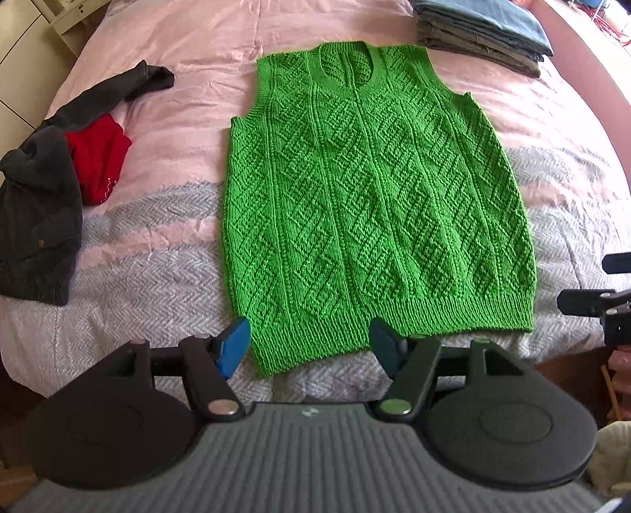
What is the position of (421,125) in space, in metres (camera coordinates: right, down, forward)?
(0.158, -0.186, 0.381)

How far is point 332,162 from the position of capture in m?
0.38

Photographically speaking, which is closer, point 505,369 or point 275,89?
point 505,369

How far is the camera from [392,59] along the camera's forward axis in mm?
438

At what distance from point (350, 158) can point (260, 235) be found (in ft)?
0.51

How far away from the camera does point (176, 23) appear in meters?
0.55

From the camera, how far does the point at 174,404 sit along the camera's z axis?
56 mm

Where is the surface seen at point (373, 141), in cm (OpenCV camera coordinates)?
(8.2, -15.1, 37.6)

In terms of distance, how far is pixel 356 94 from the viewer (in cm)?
40.7

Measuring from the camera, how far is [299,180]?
37.5 centimetres

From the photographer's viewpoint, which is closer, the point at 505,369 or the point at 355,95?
the point at 505,369

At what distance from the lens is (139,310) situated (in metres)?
0.33

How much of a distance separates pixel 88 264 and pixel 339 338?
42.9cm

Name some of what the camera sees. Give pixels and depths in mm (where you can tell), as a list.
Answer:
- dark grey garment (40,220)
- bright green knitted sleeveless vest (366,205): 350 mm

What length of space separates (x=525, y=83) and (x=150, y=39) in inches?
36.62

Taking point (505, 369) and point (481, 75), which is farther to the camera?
point (481, 75)

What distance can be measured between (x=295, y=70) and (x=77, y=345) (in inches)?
23.62

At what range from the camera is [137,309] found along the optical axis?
13.21 inches
